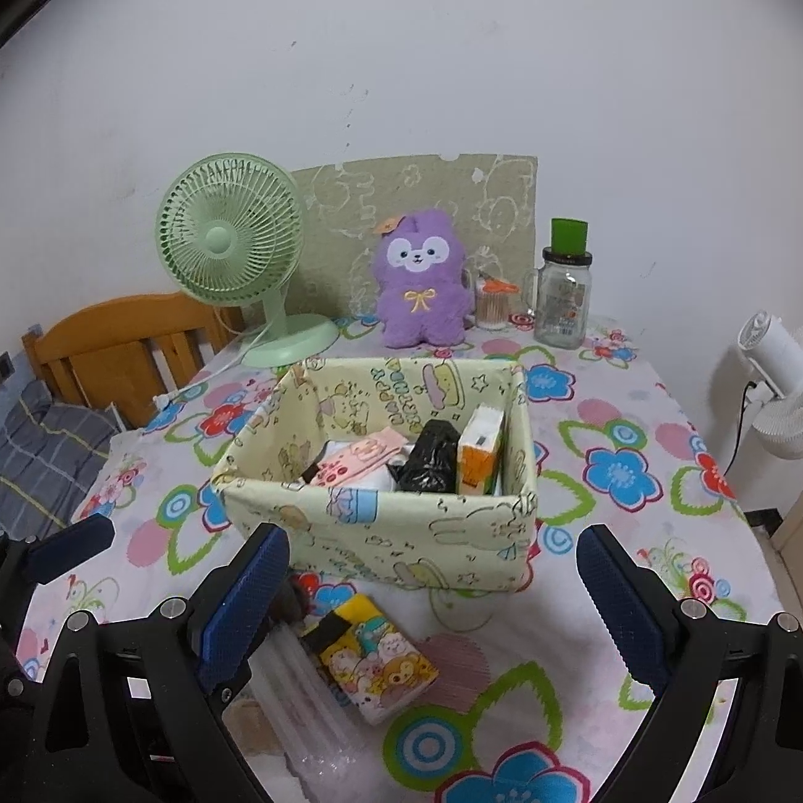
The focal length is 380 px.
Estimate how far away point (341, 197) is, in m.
0.542
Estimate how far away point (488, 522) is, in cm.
19.0
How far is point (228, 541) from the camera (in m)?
0.283
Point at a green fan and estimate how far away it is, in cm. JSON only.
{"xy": [231, 241], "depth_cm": 38.0}
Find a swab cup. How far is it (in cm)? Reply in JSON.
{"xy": [494, 306], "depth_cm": 56.4}
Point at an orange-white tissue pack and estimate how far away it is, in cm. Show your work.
Pixel: (479, 451)
Edge pixels: (458, 447), (498, 453)
Apparent span = √((498 − 458)² + (453 − 447)²) = 40 px
Actual span ≈ 2.7 cm
Distance = focal length × actual span / apparent span = 380 × 2.7 / 40 = 25.6 cm
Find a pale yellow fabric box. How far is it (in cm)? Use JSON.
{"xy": [386, 532], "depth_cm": 20.4}
